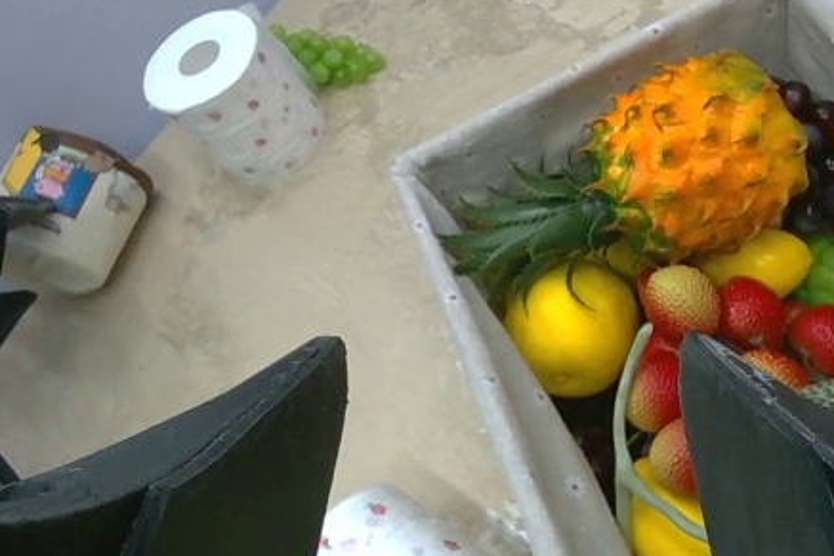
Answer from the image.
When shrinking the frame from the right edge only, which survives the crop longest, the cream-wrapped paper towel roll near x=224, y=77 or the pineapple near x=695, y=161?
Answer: the cream-wrapped paper towel roll
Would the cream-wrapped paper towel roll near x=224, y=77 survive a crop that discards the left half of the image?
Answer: no
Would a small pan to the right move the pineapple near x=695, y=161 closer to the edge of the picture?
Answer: no
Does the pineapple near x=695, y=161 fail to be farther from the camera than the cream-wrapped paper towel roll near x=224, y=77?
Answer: yes
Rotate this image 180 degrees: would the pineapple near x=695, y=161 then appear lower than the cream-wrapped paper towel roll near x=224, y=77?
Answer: no
